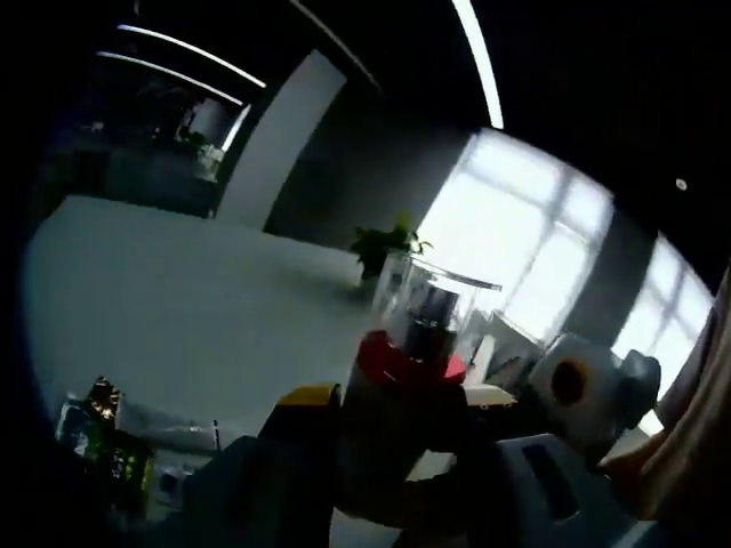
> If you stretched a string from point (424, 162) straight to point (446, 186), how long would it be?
approx. 1.3 ft
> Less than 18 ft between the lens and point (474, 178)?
yes
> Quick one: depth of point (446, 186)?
approx. 7.7 ft
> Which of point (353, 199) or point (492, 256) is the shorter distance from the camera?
point (492, 256)
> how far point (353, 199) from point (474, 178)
approx. 4.7 ft
